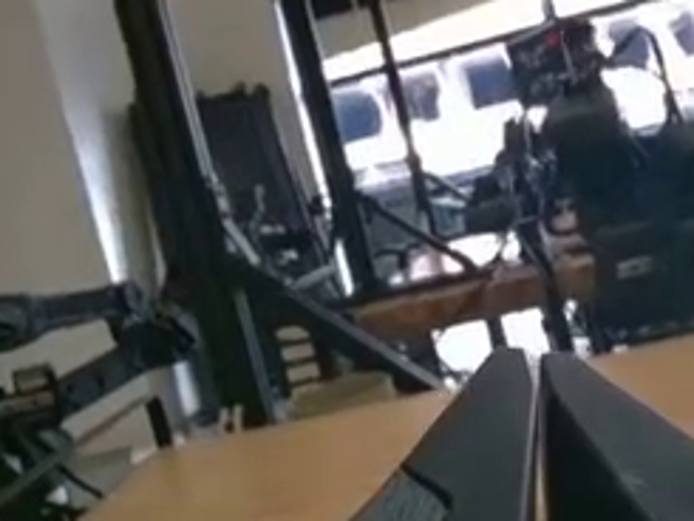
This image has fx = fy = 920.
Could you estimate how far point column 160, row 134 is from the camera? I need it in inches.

Close to 31.9 in.

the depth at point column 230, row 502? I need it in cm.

Point column 230, row 502 sits about 43.1 cm away.

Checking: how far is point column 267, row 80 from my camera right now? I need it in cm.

Estimated at 437.7 cm.

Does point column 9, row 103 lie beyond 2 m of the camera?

yes

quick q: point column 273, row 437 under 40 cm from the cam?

no

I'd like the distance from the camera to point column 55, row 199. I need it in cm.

Estimated at 402.8 cm.

